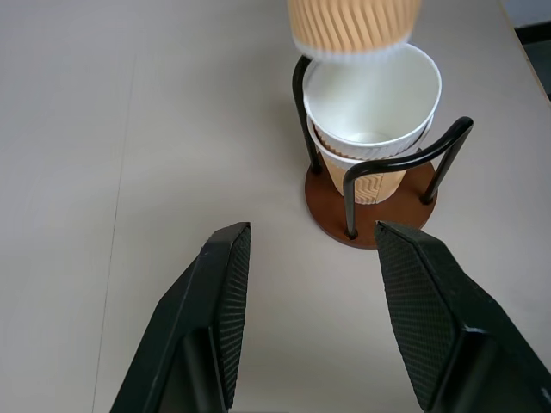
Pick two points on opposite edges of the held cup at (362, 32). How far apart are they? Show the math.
True size ≈ 5.3 cm
Edges: (292, 32), (411, 32)
Size in pixels = 411 - 292 = 119 px
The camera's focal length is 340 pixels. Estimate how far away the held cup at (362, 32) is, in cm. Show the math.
Distance from the camera = focal length * true size / size in pixels = 340 * 5.3 / 119 = 15.1 cm
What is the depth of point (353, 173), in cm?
18.0
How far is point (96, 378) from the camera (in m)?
0.284
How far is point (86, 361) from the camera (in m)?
0.290
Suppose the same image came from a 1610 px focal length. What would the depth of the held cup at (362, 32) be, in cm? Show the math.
Distance from the camera = focal length * true size / size in pixels = 1610 * 5.3 / 119 = 71.7 cm
